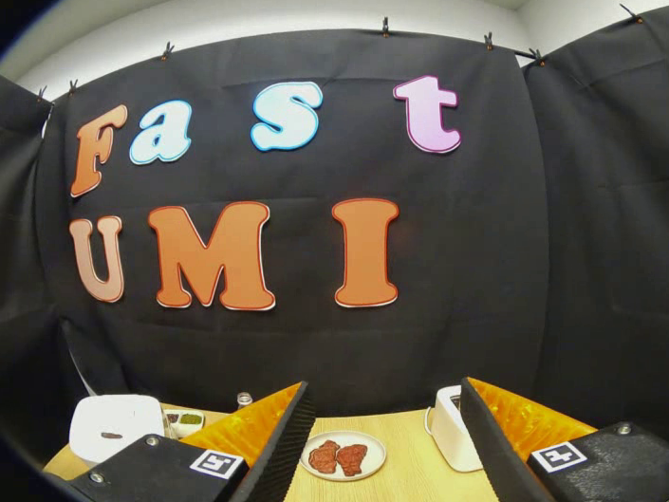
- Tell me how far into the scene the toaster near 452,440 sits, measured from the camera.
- 44.7 centimetres
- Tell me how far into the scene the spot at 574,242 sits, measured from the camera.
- 65.1 centimetres
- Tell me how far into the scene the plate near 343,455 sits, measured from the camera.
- 53.8 centimetres
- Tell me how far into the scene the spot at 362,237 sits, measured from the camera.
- 74.7 centimetres
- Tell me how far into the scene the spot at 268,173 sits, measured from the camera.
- 72.6 centimetres
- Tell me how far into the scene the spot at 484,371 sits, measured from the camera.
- 79.2 centimetres
